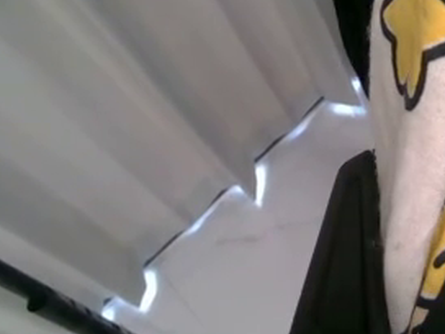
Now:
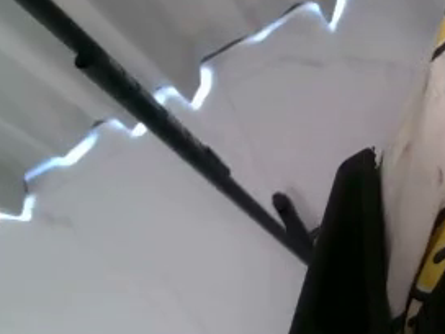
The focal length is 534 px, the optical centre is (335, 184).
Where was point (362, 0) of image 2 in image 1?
[279, 173]
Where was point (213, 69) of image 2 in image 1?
[156, 270]
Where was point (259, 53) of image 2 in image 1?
[197, 243]
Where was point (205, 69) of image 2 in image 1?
[148, 272]
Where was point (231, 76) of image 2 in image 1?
[175, 271]
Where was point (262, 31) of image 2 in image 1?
[196, 222]
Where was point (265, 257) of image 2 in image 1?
out of view
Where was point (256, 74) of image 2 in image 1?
[198, 263]
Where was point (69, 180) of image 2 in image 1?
out of view
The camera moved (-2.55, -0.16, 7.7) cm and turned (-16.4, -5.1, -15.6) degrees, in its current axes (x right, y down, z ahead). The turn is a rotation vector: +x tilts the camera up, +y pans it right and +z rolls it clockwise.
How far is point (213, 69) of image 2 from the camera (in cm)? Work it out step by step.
Same point in image 1: (156, 270)
Lens distortion: small
With the camera's turn undone = (156, 270) rotated by (16.4, 5.1, 15.6) degrees = (211, 73)
Parallax in y = 73 - 69 = 4 px, too small to triangulate
Depth ≈ 144.4 cm
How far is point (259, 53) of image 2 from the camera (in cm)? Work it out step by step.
Same point in image 1: (197, 243)
Lens distortion: small
With the camera's turn undone = (197, 243) rotated by (16.4, 5.1, 15.6) degrees = (254, 58)
Parallax in x = 254 - 259 = -5 px, too small to triangulate
Depth ≈ 143.1 cm
